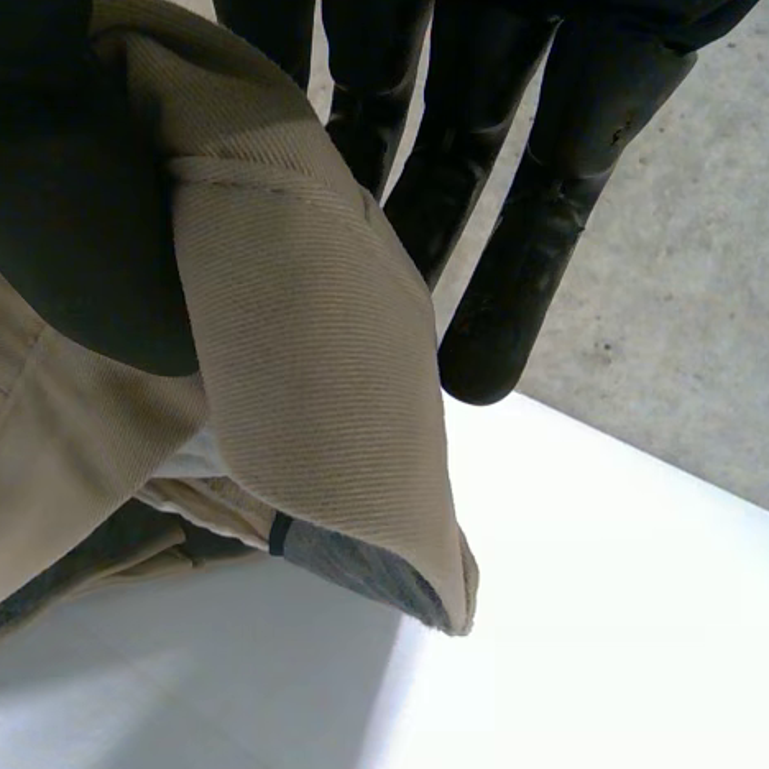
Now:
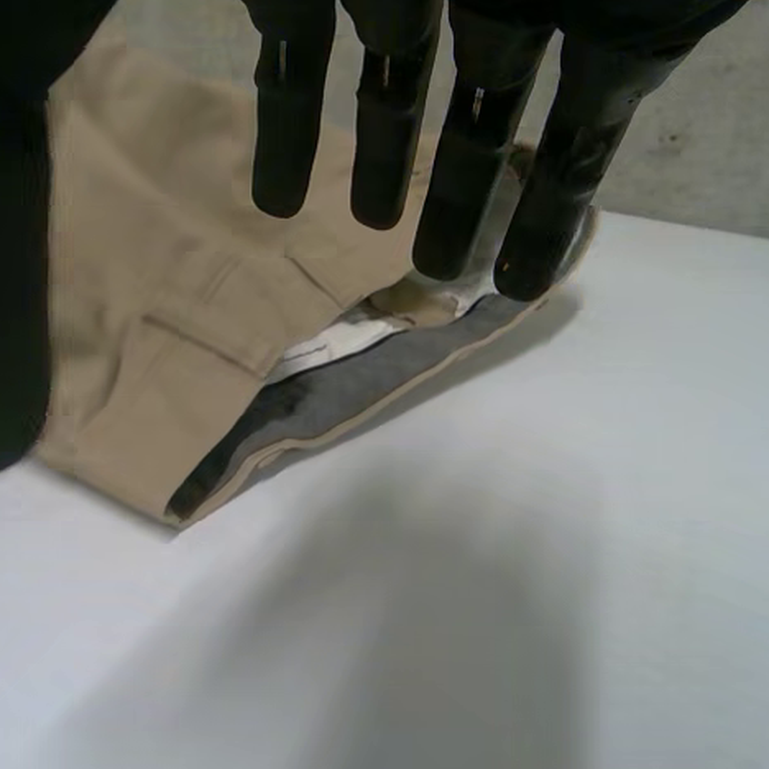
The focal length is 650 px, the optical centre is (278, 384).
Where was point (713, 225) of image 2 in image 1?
[629, 439]
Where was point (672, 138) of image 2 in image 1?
[606, 347]
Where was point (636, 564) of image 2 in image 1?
out of view
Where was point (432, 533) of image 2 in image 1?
out of view
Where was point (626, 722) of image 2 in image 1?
out of view
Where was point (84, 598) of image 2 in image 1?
out of view
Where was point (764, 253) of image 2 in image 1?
[674, 484]
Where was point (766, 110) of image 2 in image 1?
[693, 346]
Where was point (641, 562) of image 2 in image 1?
out of view
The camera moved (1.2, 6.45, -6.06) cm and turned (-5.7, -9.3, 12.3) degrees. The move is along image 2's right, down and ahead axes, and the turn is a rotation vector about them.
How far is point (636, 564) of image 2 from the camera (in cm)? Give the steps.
Match in image 1: out of view, so can't triangulate
Estimated depth ≈ 29.3 cm
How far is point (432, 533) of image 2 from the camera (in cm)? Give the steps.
Match in image 1: out of view, so can't triangulate
Estimated depth ≈ 30.6 cm
